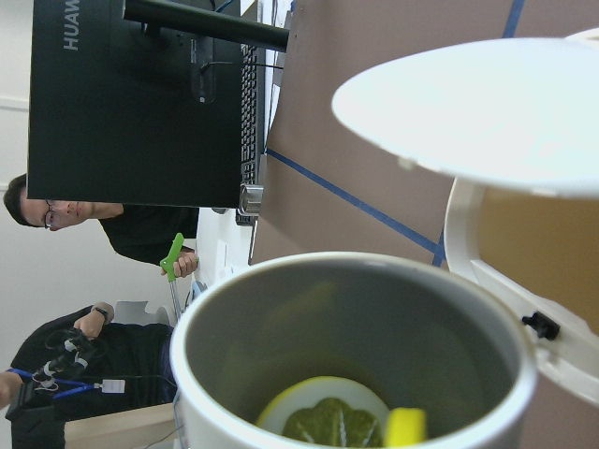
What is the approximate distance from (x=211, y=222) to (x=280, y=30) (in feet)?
2.41

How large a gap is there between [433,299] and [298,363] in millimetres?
52

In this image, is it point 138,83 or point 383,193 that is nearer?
point 383,193

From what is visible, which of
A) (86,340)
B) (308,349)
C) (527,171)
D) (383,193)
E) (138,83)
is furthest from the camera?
(86,340)

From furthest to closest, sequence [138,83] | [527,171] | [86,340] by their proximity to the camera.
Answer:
[86,340] > [138,83] > [527,171]

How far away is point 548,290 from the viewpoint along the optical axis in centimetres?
19.6

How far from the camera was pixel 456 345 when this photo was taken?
0.436ft

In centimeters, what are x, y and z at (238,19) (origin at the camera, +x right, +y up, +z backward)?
(-9.9, 32.2, -68.3)

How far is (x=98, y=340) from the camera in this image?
1.83 m

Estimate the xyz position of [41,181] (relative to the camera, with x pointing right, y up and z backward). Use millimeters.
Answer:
(-359, 57, -599)

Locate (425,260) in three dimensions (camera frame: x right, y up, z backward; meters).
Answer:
(0.119, -0.036, -0.413)

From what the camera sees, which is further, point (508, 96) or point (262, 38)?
point (262, 38)

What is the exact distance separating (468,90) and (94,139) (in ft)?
2.07

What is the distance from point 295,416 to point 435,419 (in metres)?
0.04

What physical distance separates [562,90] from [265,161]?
693mm

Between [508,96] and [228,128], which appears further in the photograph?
[228,128]

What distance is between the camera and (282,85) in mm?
690

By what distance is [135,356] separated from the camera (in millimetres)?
1834

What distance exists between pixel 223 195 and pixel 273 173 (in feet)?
0.34

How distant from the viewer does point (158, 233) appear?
162.8 cm

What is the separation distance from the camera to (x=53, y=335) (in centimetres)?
172.5

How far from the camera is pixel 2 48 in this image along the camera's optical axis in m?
2.06

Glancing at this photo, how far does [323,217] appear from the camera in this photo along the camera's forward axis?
1.890 ft
